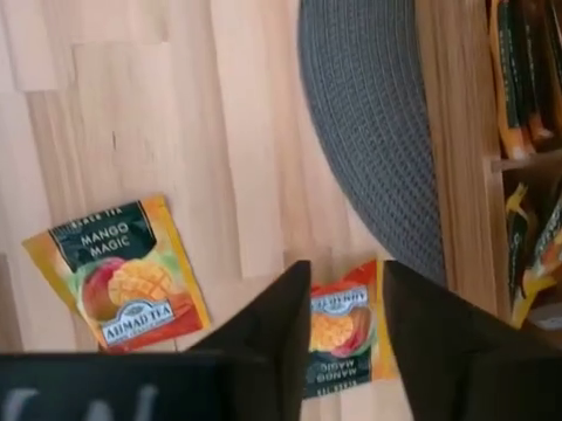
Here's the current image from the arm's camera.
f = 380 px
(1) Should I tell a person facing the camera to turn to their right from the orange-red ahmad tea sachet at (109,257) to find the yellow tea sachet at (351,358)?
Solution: no
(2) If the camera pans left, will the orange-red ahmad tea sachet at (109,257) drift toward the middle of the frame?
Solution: yes
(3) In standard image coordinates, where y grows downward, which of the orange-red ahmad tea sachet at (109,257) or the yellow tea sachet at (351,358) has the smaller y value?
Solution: the orange-red ahmad tea sachet
